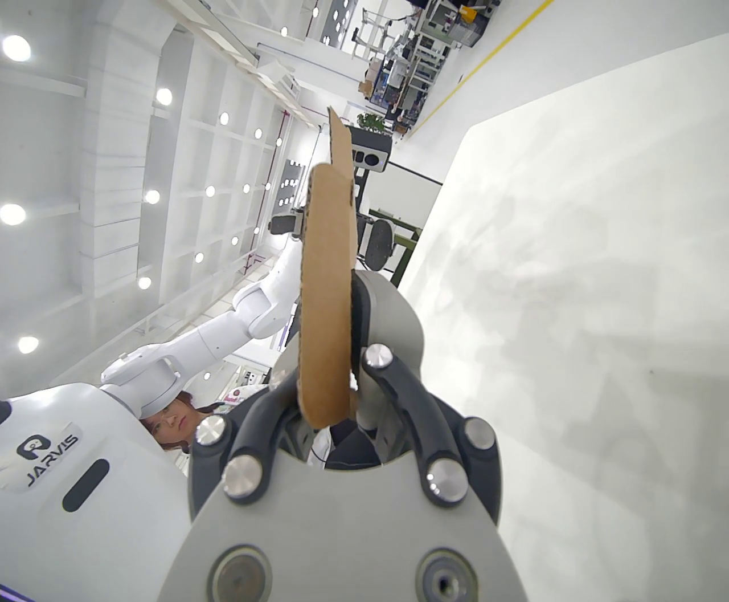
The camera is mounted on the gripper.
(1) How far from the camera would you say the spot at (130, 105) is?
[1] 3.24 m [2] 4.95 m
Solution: 1
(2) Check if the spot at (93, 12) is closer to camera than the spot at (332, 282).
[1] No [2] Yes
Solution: 1
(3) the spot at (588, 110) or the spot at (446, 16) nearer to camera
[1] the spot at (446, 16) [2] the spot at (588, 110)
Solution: 2
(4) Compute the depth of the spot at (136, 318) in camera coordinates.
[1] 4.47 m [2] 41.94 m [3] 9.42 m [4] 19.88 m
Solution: 1
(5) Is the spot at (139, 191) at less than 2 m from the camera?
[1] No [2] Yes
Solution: 1
